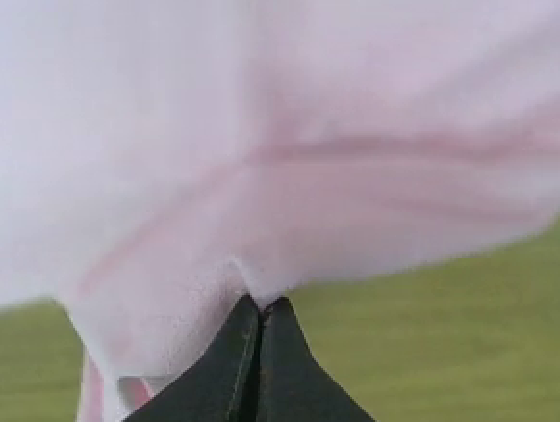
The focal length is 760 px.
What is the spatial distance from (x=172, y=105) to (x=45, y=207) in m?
0.062

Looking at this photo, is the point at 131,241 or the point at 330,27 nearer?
the point at 330,27

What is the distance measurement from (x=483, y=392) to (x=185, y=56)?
0.490ft

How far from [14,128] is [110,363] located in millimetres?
92

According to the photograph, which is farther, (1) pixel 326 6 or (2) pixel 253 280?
(2) pixel 253 280

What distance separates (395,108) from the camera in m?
0.224

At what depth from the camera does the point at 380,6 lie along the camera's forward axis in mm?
214

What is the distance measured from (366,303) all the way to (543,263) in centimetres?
5.8

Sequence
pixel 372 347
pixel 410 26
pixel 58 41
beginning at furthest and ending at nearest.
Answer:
pixel 372 347 → pixel 58 41 → pixel 410 26

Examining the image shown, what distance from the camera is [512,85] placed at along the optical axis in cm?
21.5

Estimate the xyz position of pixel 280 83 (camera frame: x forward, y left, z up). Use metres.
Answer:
(0.228, 0.000, 0.038)

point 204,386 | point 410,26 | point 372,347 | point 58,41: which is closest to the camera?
point 204,386

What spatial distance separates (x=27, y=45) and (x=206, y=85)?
0.059m

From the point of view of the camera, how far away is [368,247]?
0.804 ft

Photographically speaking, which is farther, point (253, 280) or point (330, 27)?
point (253, 280)

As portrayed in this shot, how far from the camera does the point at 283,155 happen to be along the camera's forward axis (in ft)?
0.783

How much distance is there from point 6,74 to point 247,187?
0.086m

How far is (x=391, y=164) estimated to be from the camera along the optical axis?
9.15 inches

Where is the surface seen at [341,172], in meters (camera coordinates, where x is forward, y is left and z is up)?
(0.237, -0.019, 0.012)

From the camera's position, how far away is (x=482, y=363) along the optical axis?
253mm

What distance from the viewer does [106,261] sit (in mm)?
270

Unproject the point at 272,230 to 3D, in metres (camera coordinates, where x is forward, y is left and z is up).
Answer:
(0.250, 0.003, -0.006)

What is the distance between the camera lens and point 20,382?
0.971ft
